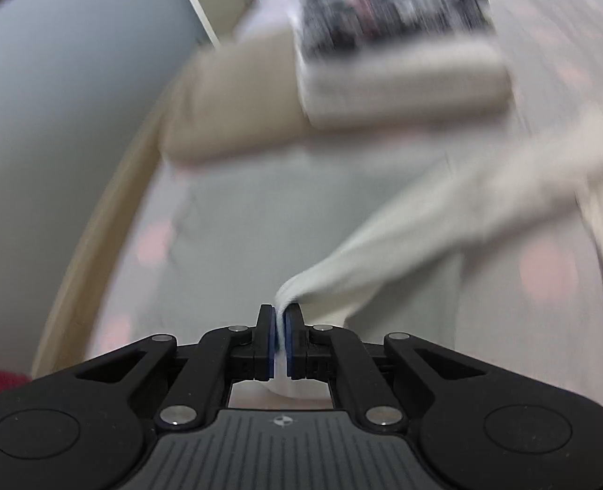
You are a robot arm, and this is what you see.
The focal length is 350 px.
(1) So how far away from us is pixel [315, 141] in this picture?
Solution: 47.1 cm
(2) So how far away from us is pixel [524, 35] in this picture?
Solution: 51.8 cm
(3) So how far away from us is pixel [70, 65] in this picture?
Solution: 103.1 cm
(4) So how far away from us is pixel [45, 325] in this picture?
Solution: 102.2 cm
